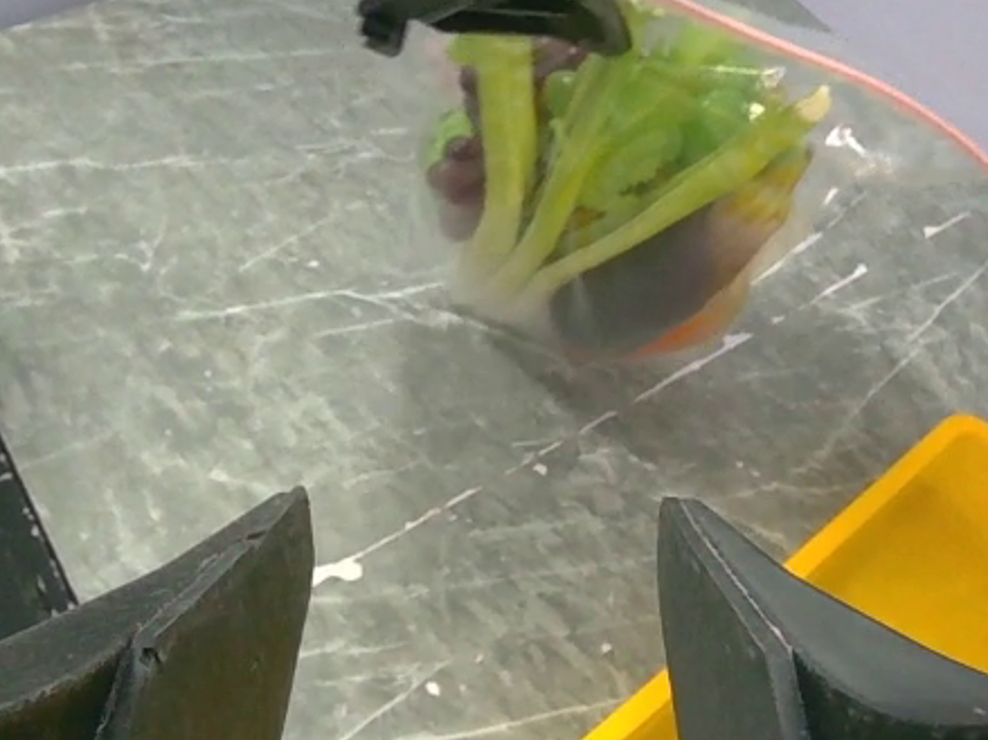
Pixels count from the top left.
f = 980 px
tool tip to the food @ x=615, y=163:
275 mm
